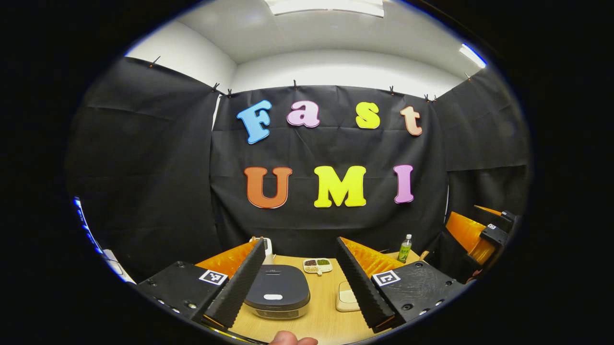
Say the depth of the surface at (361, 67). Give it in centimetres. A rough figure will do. 104 centimetres
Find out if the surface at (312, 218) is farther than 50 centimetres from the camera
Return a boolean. true
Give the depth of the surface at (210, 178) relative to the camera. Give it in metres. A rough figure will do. 0.94 metres
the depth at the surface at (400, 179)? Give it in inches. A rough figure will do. 34 inches
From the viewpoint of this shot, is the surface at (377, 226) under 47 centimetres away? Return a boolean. false
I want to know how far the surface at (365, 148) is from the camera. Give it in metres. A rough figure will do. 0.91 metres
